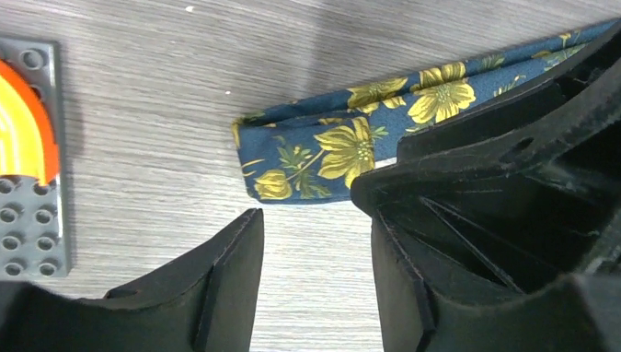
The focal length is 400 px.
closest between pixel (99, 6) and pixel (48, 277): Pixel (99, 6)
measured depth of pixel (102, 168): 22.0 cm
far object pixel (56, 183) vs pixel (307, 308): Pixel (307, 308)
